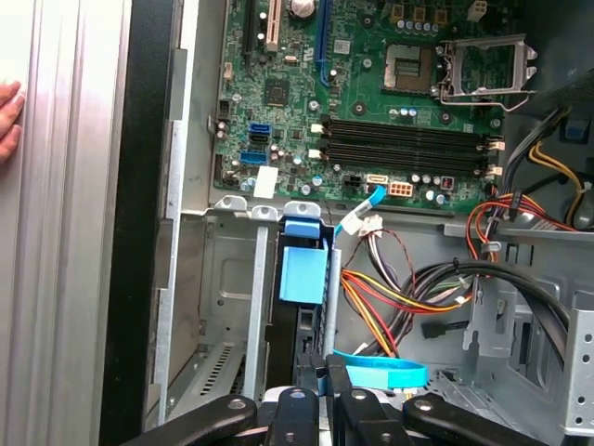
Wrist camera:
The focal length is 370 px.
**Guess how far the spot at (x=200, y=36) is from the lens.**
About 25 centimeters.

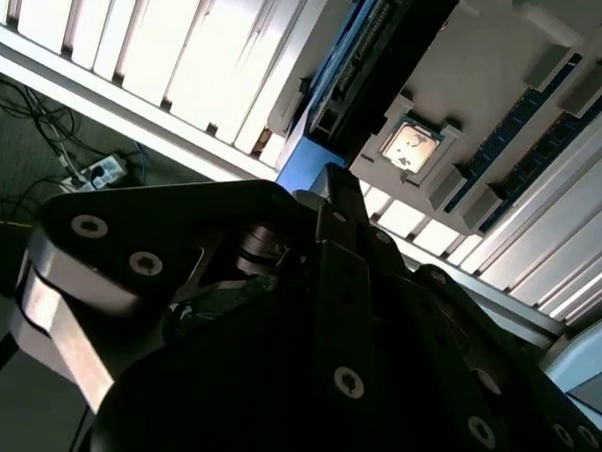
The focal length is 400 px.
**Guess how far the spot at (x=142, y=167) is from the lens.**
About 126 centimeters.

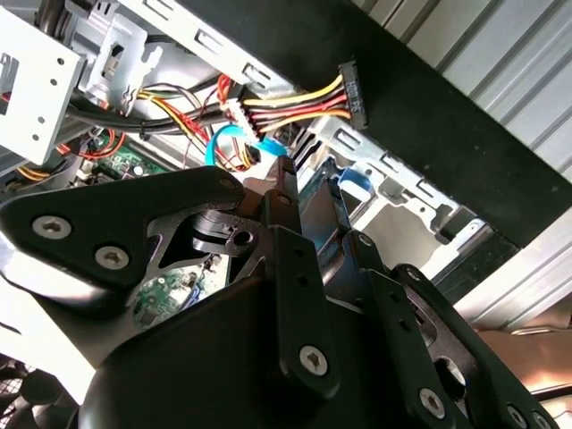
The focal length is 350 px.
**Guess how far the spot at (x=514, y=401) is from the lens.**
About 8 centimeters.

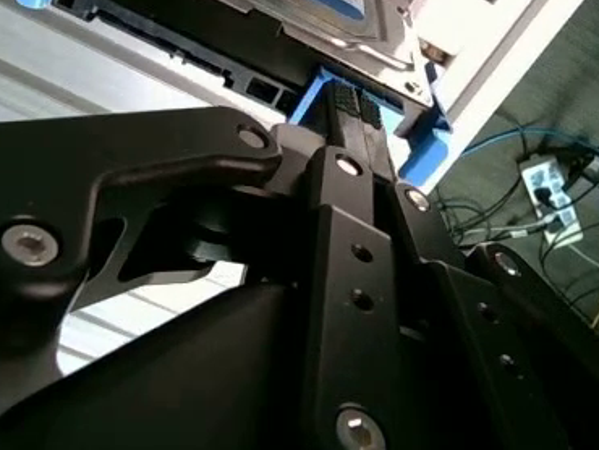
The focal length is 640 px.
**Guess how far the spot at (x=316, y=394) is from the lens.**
About 7 centimeters.

